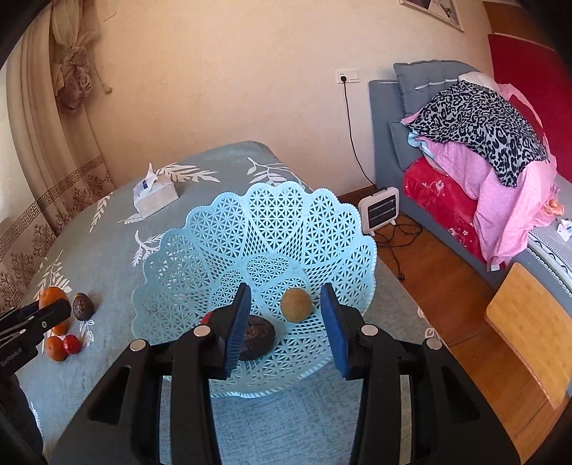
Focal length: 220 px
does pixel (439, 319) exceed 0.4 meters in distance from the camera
yes
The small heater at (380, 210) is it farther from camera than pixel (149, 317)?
yes
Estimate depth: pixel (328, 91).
Roughly 1.114 meters.
